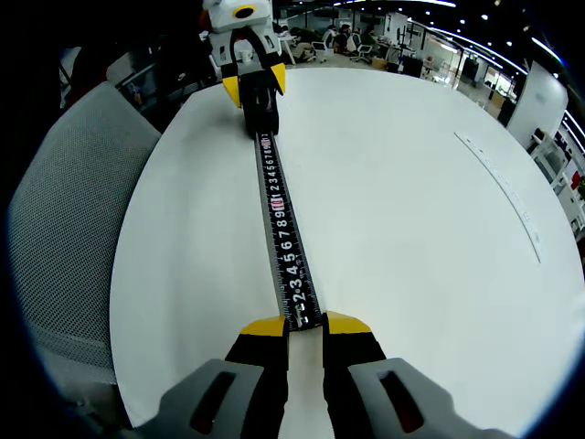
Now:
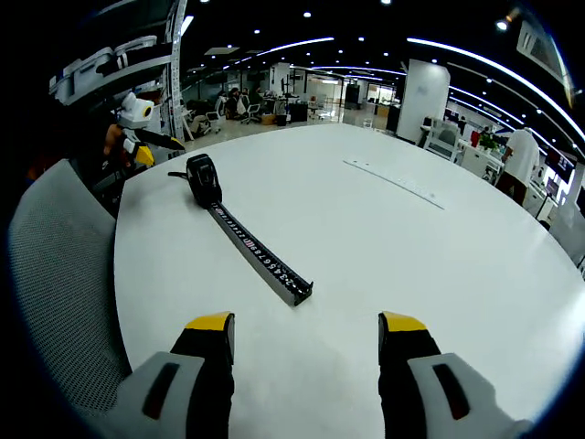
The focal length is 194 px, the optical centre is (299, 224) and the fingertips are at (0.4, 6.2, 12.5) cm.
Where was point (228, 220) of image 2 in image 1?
[268, 159]
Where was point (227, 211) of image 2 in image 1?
[275, 148]
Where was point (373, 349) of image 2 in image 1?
out of view
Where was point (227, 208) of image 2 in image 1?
[277, 144]
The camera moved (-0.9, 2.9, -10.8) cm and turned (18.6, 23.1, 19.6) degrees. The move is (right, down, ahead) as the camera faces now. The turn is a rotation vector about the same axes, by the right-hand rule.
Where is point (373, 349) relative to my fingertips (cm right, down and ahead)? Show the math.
Same point in image 1: out of view, so can't triangulate
Depth ≈ 15.2 cm
Right of the camera ≈ 7.3 cm
Down from the camera ≈ 12.3 cm
Offset = (right, down, depth) − fingertips = (7.3, 12.3, 15.2) − (0.4, 6.2, 12.5) = (6.9, 6.1, 2.7) cm
Is that point where the fingertips would close? no
